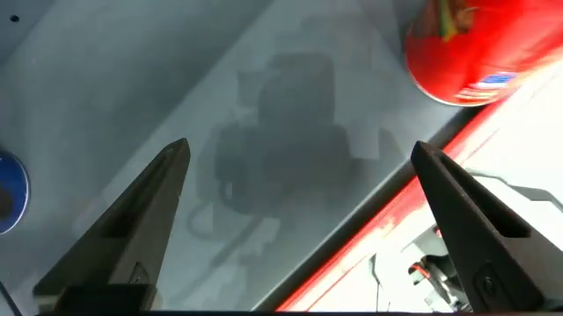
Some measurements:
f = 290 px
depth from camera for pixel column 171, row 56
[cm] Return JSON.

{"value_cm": 21.6}

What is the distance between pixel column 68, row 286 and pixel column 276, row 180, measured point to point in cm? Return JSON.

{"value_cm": 13.5}

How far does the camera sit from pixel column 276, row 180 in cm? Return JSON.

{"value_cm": 18.9}

